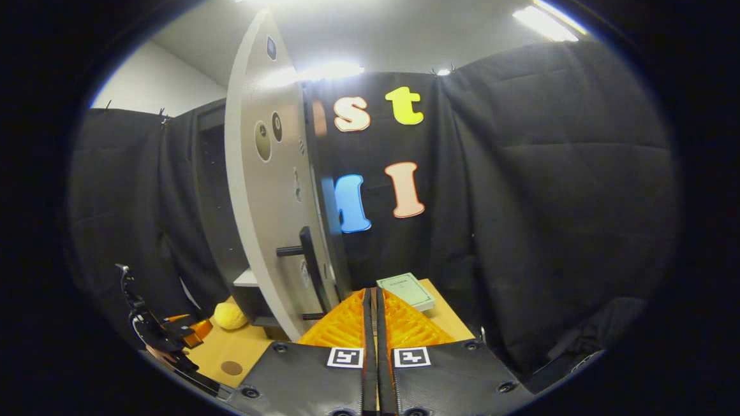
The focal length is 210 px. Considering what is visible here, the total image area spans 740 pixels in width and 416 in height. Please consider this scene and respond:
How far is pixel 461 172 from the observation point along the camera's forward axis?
2.198 ft

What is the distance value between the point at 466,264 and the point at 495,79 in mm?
755

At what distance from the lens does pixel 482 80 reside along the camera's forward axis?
1.548 ft

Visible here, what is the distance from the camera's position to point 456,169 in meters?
0.68

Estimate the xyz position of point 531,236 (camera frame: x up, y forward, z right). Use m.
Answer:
(-0.093, 0.439, 0.455)

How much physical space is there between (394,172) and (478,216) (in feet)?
1.10

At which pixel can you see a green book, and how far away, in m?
(406,290), 0.477 m

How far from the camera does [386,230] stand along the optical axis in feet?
2.26

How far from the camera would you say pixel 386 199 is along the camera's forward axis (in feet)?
2.23

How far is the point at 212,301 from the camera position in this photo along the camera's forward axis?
72.8 cm

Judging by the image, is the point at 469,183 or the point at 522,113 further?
the point at 469,183

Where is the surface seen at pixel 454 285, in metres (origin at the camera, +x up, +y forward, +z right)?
(-0.354, 0.713, 0.338)

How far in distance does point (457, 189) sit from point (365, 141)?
1.230 feet

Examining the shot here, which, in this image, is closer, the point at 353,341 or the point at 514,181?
the point at 353,341

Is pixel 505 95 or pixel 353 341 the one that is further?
pixel 505 95

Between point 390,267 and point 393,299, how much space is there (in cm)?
61.6

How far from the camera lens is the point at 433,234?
71.9 cm

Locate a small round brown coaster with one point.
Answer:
(231, 367)

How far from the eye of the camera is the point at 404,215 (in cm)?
69.6
